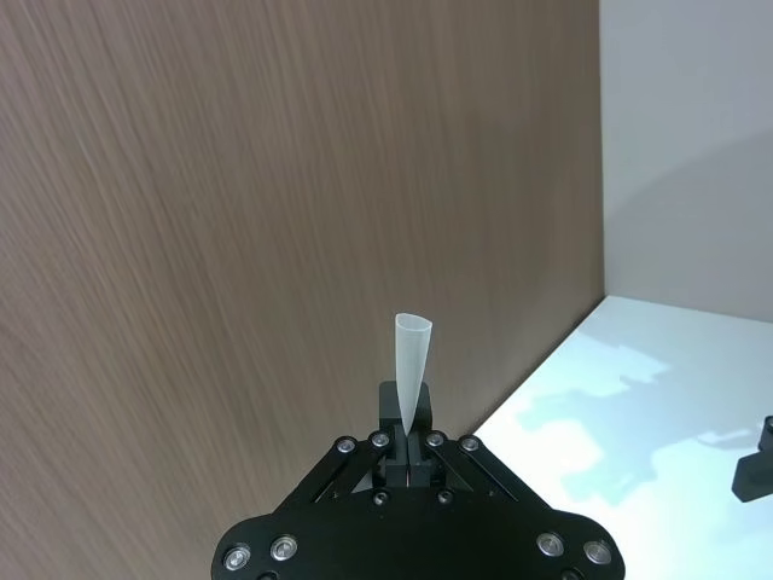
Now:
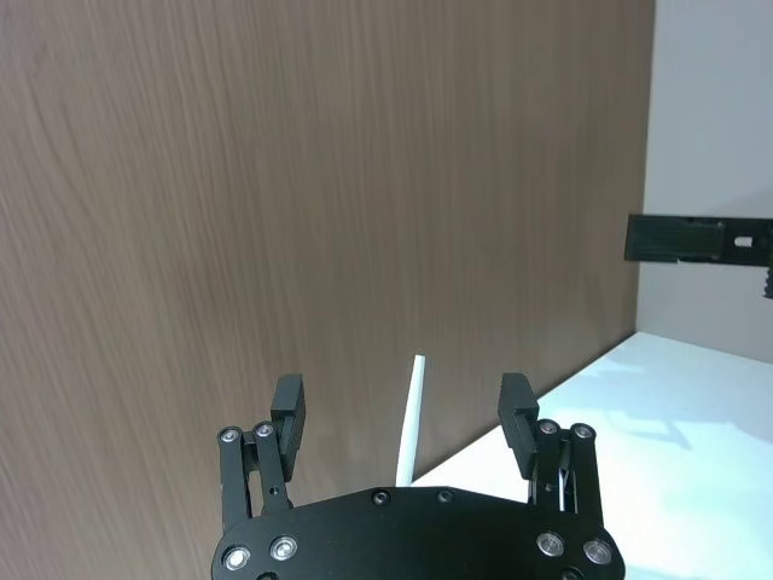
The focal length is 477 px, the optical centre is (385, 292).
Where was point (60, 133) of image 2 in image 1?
out of view
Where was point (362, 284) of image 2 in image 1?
[331, 325]
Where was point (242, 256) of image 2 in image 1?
[196, 332]
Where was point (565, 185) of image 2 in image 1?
[525, 171]
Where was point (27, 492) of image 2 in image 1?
out of view
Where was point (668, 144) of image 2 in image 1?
[621, 108]
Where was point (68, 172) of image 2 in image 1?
out of view
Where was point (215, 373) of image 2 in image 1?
[189, 458]
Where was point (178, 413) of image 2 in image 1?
[156, 509]
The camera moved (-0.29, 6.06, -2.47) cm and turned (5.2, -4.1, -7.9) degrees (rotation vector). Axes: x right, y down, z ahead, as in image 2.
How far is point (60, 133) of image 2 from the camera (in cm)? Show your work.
Match in image 1: out of view, so can't triangulate
Depth ≈ 24.5 cm
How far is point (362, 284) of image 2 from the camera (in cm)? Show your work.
Match in image 1: (331, 325)
Lens distortion: small
Without the rotation = (331, 325) rotated by (-5.2, 4.1, 7.9) degrees = (358, 363)
Parallax in y = 363 − 284 = 79 px
Pixels from centre = 363 − 292 = 71 px
Depth = (focal length × move down − pixels from centre × move ahead) / parallax = (477 × 6.06 − 71 × (-2.47)) / 79 = (2890.62 − (-175.37)) / 79 = 3065.99 / 79 = 38.8 cm
